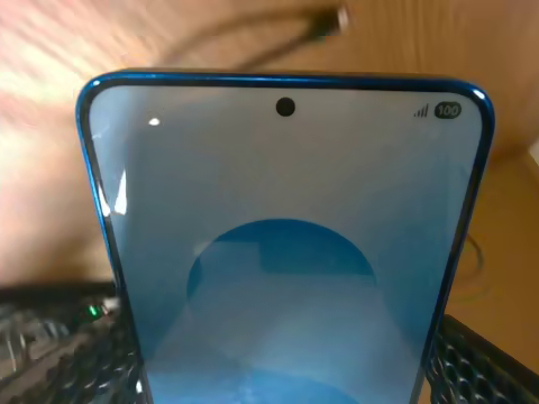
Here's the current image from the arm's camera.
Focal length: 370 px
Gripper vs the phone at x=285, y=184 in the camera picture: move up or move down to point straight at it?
up
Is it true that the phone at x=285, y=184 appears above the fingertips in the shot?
yes
